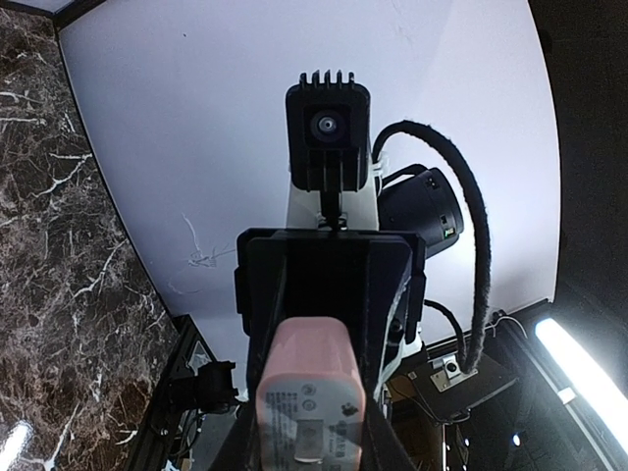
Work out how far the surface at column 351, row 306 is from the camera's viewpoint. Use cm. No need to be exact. Roughly 17 centimetres.
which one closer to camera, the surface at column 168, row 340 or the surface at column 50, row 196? The surface at column 50, row 196.
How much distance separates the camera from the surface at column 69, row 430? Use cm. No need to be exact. Roughly 30 centimetres.
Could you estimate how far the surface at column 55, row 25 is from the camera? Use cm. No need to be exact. Roughly 45 centimetres.
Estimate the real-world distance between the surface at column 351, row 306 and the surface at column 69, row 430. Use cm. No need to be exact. Roughly 40 centimetres.
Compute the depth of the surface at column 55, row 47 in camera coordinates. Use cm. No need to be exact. Roughly 43 centimetres.
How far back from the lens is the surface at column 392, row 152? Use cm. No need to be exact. Roughly 62 centimetres.
